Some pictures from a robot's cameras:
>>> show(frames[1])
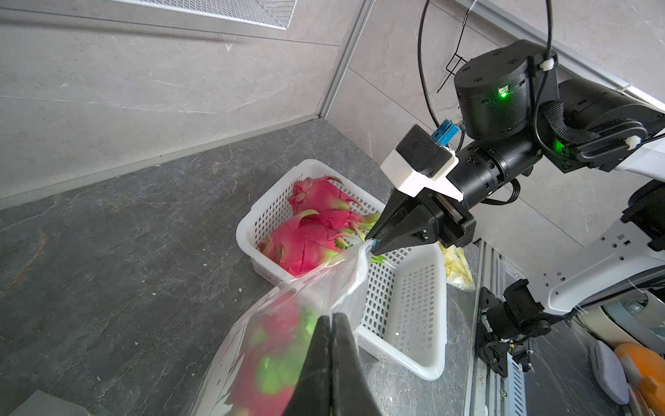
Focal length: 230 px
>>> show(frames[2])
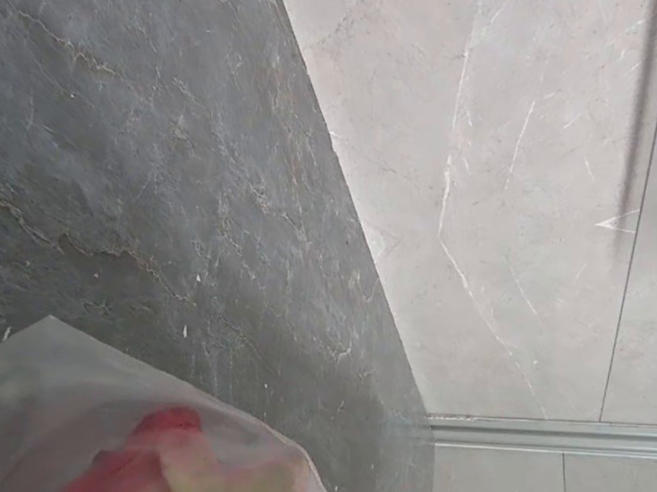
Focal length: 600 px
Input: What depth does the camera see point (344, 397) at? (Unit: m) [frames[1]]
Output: 0.058
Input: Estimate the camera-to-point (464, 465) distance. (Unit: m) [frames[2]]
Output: 0.929
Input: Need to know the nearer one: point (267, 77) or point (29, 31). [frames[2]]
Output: point (29, 31)
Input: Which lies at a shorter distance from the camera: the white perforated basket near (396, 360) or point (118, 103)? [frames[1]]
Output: white perforated basket near (396, 360)
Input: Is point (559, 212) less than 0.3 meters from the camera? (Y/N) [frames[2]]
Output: N.
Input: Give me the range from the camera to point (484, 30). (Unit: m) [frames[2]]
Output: 0.430
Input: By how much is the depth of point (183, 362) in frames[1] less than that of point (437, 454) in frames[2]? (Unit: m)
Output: 0.649
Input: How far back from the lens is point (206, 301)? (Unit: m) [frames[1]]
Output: 0.351
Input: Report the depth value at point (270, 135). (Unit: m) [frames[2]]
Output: 0.348
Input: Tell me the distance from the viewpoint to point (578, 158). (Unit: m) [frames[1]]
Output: 0.213
